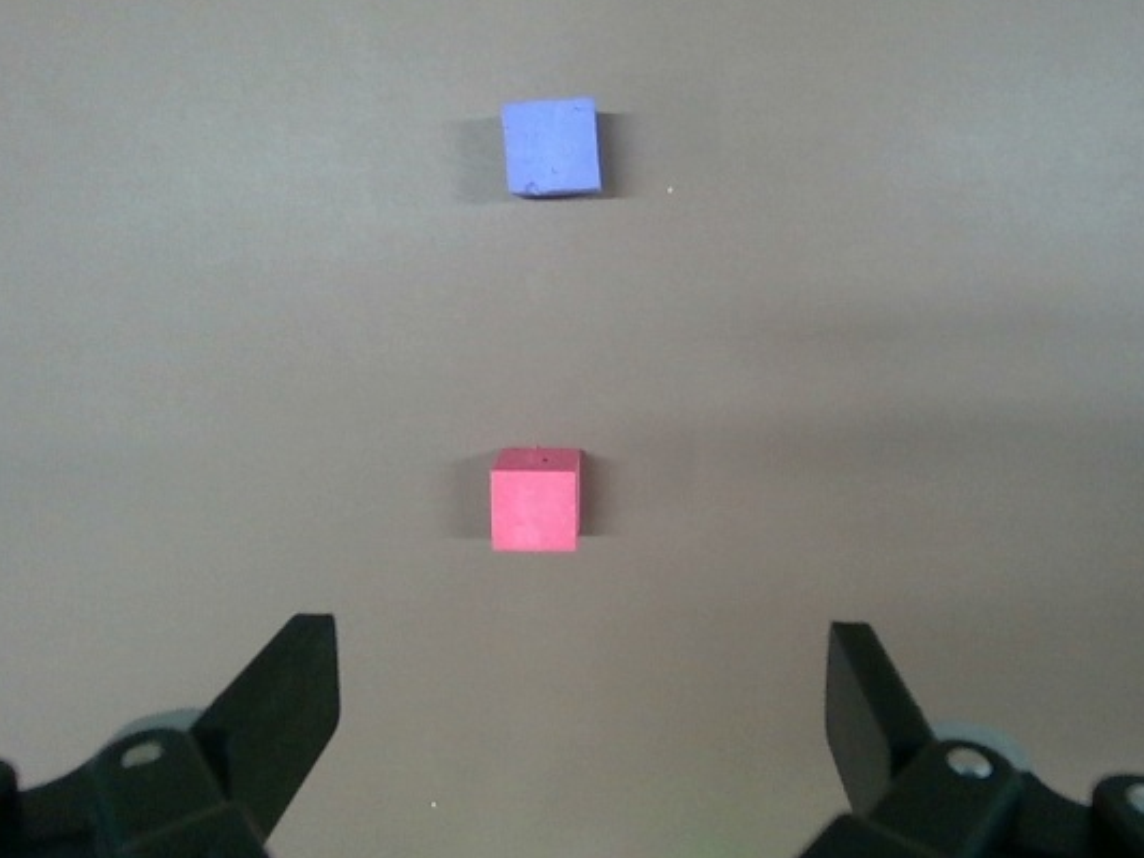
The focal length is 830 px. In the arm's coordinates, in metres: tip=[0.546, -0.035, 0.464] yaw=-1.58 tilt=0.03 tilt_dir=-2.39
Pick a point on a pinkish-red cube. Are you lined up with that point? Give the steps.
Pinkish-red cube: at (535, 483)
Spot straight below the gripper: (610, 369)
Gap right in the image ≈ -0.054 m
Gap up in the image ≈ -0.073 m
Image right, in the arm's axes = (cos(yaw), sin(yaw)) = (cos(-1.58), sin(-1.58)) = (-0.009, -1.000)
Image up, in the arm's axes = (-sin(yaw), cos(yaw)) = (1.000, -0.009)
Move = gap right × image right + gap up × image up = -0.054 × (-0.009, -1.000) + (-0.073) × (1.000, -0.009) = (-0.073, 0.055) m
Goal = tip + move = (0.546, -0.035) + (-0.073, 0.055) = (0.473, 0.020) m
Distance to move = √((-0.073)² + 0.055²) = 0.091 m
Lined up (within 0.02 m)? 0.091 ≥ 0.02, so no
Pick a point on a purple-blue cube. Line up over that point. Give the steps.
Purple-blue cube: at (550, 131)
Spot straight below the gripper: (610, 369)
Gap right in the image ≈ -0.035 m
Gap up in the image ≈ 0.168 m
Image right, in the arm's axes = (cos(yaw), sin(yaw)) = (cos(-1.58), sin(-1.58)) = (-0.009, -1.000)
Image up, in the arm's axes = (-sin(yaw), cos(yaw)) = (1.000, -0.009)
Move = gap right × image right + gap up × image up = -0.035 × (-0.009, -1.000) + 0.168 × (1.000, -0.009) = (0.168, 0.033) m
Goal = tip + move = (0.546, -0.035) + (0.168, 0.033) = (0.714, -0.002) m
Distance to move = √(0.168² + 0.033²) = 0.171 m
Lined up before the move (within 0.02 m)? 0.171 ≥ 0.02, so no
